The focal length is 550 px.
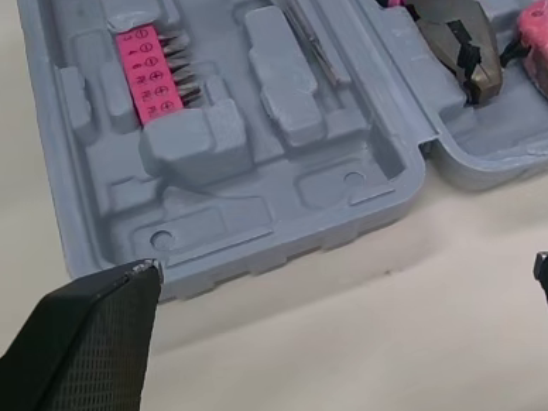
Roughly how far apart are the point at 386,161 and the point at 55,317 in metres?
0.14

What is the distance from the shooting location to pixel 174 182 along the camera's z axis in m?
0.19

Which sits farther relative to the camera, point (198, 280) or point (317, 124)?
point (317, 124)

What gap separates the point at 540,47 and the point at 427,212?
0.247 feet

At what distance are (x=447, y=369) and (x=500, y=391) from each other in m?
0.02

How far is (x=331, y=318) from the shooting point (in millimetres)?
175

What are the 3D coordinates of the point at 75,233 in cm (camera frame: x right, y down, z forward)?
(-6.3, 0.9, 17.7)

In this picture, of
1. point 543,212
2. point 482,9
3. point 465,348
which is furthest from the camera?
point 482,9

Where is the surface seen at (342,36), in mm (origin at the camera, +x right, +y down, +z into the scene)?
(26, -63, 210)

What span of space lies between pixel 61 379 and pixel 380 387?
0.12 m

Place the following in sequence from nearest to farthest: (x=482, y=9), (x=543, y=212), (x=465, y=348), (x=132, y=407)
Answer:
(x=132, y=407) → (x=465, y=348) → (x=543, y=212) → (x=482, y=9)

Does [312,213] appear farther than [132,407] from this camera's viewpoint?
Yes

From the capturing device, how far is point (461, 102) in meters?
0.20

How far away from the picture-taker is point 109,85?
21.1cm

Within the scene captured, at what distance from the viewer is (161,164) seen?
191 millimetres

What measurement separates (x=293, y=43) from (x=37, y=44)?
0.324 ft

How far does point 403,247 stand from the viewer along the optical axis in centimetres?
18.5

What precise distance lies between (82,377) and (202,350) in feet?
0.36

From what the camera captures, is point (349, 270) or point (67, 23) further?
point (67, 23)

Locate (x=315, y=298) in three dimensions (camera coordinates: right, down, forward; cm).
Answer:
(1.3, 3.0, 17.9)

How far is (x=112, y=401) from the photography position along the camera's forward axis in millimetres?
76

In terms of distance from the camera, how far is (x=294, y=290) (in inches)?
7.12

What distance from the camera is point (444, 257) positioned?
0.18m
